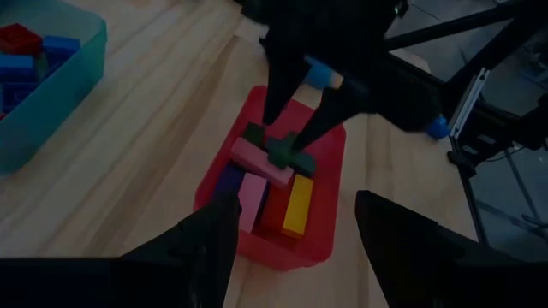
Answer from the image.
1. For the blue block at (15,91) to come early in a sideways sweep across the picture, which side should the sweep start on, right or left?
left
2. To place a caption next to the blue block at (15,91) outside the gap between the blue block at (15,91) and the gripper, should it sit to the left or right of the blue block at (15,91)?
left
